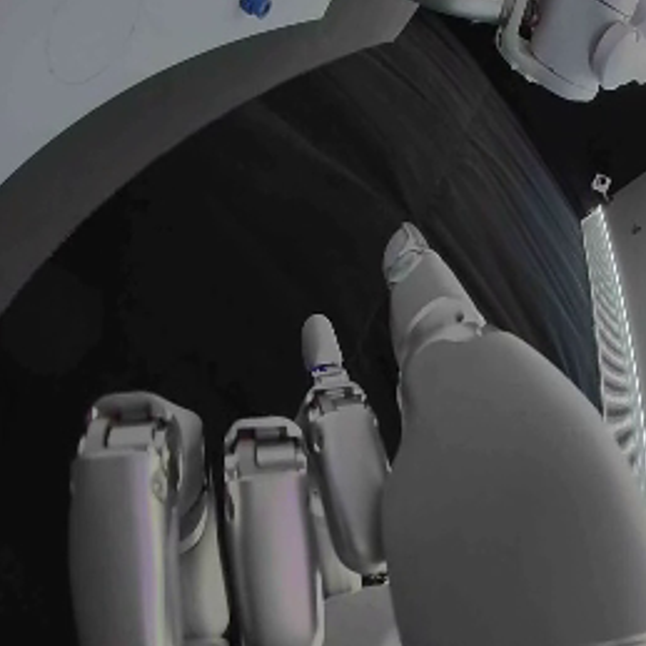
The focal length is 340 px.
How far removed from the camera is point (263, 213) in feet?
2.29

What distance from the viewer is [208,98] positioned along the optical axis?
312 millimetres

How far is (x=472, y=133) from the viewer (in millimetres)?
1495

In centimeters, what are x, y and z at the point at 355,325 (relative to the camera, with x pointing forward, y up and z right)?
(70.4, -0.4, 6.8)

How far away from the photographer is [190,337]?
53.8 centimetres

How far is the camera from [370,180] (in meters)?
0.91

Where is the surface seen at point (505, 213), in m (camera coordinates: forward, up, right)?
(1.351, 0.430, 0.804)

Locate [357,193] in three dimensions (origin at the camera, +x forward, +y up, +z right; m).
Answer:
(0.863, 0.274, 0.083)

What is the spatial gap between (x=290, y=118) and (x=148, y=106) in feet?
2.17

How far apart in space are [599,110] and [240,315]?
9.224ft

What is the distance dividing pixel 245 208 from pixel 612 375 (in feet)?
6.01

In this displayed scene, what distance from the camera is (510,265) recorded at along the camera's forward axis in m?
1.19

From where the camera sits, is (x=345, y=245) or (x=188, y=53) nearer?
(x=188, y=53)

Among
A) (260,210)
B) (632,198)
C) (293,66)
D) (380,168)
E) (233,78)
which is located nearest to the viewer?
(233,78)

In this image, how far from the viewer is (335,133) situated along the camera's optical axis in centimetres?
91.1

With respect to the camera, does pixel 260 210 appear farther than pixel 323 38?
Yes

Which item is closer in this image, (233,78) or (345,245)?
(233,78)

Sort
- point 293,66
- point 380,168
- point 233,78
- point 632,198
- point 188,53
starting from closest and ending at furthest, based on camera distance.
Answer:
point 188,53, point 233,78, point 293,66, point 380,168, point 632,198

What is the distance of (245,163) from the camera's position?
2.363 feet

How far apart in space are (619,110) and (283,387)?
287.1 centimetres

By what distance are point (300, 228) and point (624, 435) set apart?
156.5cm

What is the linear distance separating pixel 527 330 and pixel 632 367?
0.88 m

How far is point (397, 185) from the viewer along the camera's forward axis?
0.97m
